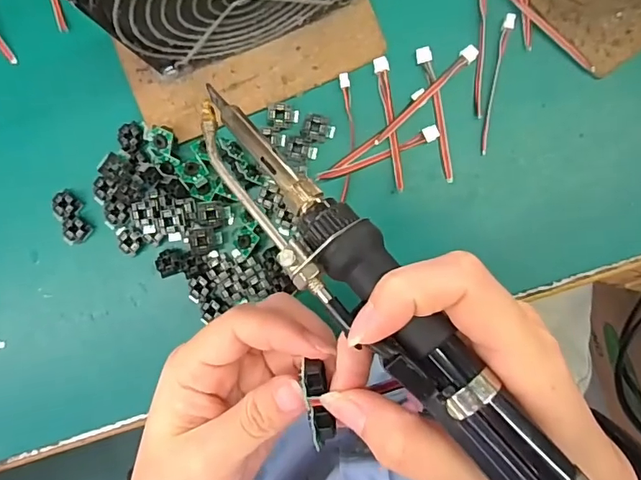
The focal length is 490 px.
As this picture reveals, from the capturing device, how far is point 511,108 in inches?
10.78

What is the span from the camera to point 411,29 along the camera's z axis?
279 millimetres

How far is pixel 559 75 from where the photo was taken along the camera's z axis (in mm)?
272

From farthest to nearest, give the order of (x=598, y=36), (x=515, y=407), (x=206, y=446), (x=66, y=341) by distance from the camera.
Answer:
(x=66, y=341) > (x=598, y=36) > (x=206, y=446) > (x=515, y=407)

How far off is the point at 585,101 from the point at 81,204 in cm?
29.9

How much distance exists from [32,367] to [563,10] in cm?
38.0

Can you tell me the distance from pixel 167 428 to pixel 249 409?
0.04 metres

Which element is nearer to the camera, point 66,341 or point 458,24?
point 458,24

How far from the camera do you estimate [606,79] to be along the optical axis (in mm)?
270

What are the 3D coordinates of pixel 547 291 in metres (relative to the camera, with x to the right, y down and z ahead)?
(0.129, 0.029, 0.279)

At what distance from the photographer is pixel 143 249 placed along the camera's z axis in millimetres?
293

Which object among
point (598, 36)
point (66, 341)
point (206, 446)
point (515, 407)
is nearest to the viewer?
point (515, 407)

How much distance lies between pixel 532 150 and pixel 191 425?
22.7cm

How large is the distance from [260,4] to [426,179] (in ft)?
0.42

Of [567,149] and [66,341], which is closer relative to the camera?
[567,149]

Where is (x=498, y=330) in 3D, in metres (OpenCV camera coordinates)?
(0.052, 0.027, 0.144)

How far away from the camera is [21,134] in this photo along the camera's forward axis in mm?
304

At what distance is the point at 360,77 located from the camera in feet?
0.92

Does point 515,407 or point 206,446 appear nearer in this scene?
point 515,407

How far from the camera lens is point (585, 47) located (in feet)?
0.88

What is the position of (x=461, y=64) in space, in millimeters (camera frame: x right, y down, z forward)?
(79, -98, 273)

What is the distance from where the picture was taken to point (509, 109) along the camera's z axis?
0.27 metres

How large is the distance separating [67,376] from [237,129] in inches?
8.65
